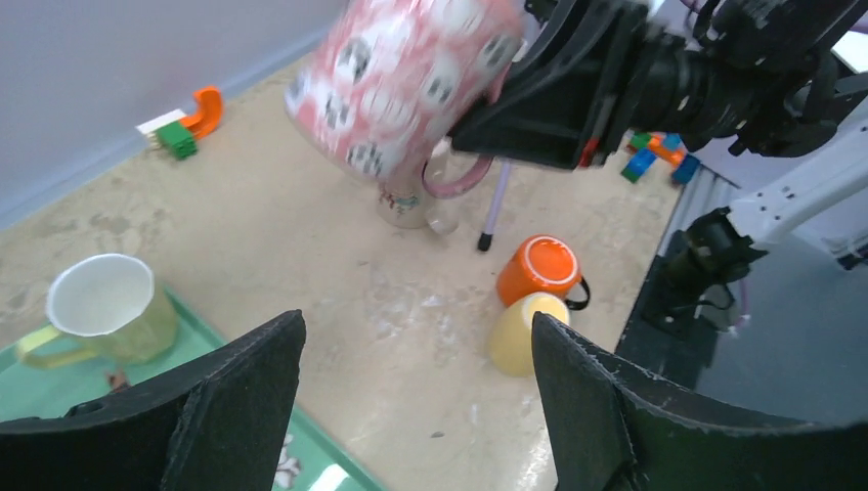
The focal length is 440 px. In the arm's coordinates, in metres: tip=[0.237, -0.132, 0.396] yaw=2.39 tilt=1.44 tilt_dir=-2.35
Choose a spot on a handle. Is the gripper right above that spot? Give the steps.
Handle: at (43, 362)
Where the gripper would land: (374, 473)
Error right in the picture ≈ -0.303 m
Error up in the picture ≈ 0.073 m
Picture right, in the arm's axes = (cos(yaw), sin(yaw)) = (cos(2.39), sin(2.39)) = (-0.731, 0.683)
Picture up, in the arm's axes = (-sin(yaw), cos(yaw)) = (-0.683, -0.731)
Move = error right × picture right + error up × picture up = -0.303 × (-0.731, 0.683) + 0.073 × (-0.683, -0.731) = (0.172, -0.260) m
Goal = tip + move = (0.237, -0.132) + (0.172, -0.260) = (0.409, -0.392) m
Length of the move = √(0.172² + (-0.260)²) = 0.312 m
Lined up (within 0.02 m)? 0.312 ≥ 0.02, so no
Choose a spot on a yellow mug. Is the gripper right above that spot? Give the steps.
Yellow mug: at (511, 353)
Where the gripper would land: (374, 473)
Error right in the picture ≈ 0.149 m
Error up in the picture ≈ 0.125 m
Picture right, in the arm's axes = (cos(yaw), sin(yaw)) = (cos(2.39), sin(2.39)) = (-0.731, 0.683)
Picture up, in the arm's axes = (-sin(yaw), cos(yaw)) = (-0.683, -0.731)
Move = error right × picture right + error up × picture up = 0.149 × (-0.731, 0.683) + 0.125 × (-0.683, -0.731) = (-0.194, 0.010) m
Goal = tip + move = (0.237, -0.132) + (-0.194, 0.010) = (0.043, -0.122) m
Length of the move = √((-0.194)² + 0.010²) = 0.194 m
Lined up (within 0.02 m)? 0.194 ≥ 0.02, so no
